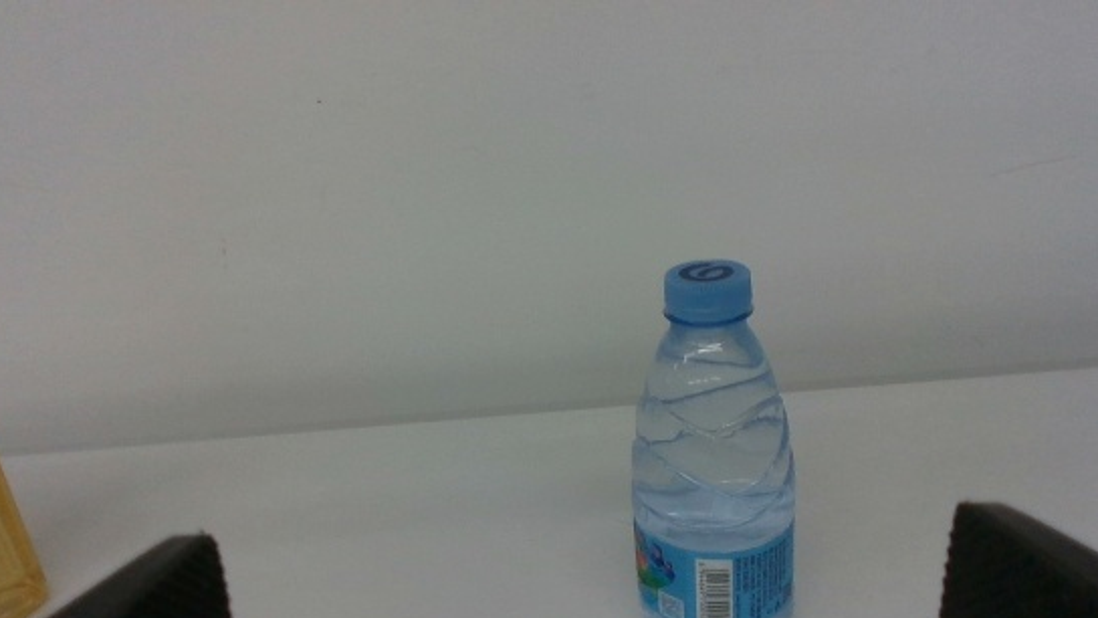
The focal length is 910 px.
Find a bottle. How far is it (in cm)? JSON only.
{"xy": [713, 487], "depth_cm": 33.2}
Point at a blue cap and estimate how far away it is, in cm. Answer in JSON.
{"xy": [705, 283], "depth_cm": 31.2}
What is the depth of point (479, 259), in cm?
61.8
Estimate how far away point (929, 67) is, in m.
0.56
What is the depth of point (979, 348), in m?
0.64
